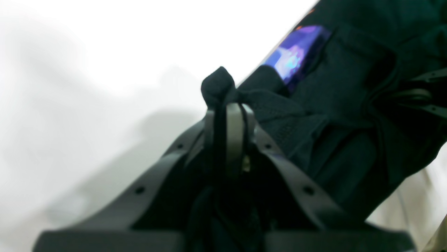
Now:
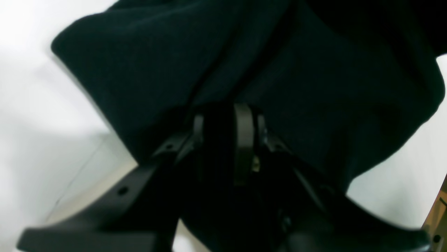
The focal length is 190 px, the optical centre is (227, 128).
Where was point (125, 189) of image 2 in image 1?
on the gripper
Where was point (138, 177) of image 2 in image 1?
on the gripper
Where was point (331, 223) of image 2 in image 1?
on the gripper
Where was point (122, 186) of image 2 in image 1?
on the gripper
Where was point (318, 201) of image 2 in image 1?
on the gripper
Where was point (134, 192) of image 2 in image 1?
on the gripper
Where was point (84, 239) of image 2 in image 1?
on the gripper
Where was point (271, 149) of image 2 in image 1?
on the gripper
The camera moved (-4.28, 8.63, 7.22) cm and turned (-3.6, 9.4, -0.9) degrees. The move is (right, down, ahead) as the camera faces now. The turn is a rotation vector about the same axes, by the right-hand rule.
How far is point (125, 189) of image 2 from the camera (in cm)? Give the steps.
Match in image 1: it moves with the camera, so can't triangulate
Estimated depth: about 6.5 cm
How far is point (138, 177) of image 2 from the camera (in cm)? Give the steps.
Match in image 1: it moves with the camera, so can't triangulate
Estimated depth: about 6.9 cm
